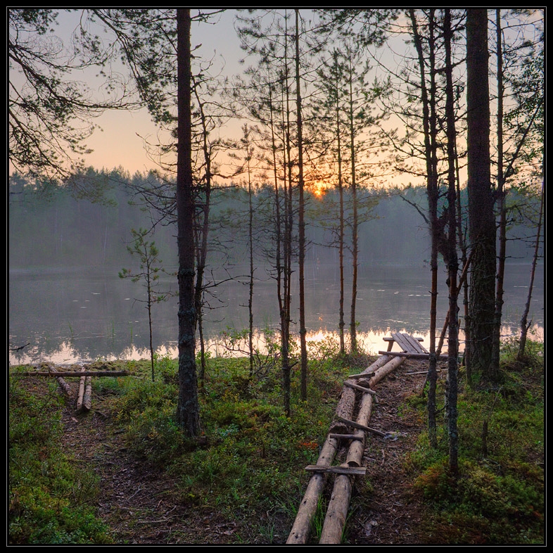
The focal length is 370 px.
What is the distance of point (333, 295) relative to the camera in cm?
3491

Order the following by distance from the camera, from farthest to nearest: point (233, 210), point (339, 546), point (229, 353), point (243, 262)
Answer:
point (243, 262)
point (229, 353)
point (233, 210)
point (339, 546)

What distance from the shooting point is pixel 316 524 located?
4258 mm

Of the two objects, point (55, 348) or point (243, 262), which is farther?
point (243, 262)

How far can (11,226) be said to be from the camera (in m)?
62.2

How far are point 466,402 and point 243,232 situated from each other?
8.63 meters

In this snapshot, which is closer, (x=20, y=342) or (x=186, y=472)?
(x=186, y=472)

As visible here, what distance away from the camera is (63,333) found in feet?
64.5

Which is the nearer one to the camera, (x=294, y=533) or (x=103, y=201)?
(x=294, y=533)

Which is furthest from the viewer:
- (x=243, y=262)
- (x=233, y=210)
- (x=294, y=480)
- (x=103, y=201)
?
(x=243, y=262)

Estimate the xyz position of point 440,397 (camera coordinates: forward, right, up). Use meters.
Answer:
(8.05, 3.59, -2.65)

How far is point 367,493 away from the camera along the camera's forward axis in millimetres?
4969

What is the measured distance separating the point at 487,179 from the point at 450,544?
6914mm

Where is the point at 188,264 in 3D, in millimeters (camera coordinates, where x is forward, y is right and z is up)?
(6828, -1628, 216)

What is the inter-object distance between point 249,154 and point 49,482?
9.00m

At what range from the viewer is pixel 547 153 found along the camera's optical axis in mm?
4746

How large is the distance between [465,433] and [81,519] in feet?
17.7

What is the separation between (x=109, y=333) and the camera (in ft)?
64.6

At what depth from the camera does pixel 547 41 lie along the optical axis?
4.61 m

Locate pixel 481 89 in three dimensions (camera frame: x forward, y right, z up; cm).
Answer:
(791, 441, 404)

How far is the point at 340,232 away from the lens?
1472 centimetres

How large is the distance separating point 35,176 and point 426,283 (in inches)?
1619

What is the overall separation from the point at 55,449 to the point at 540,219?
1237cm
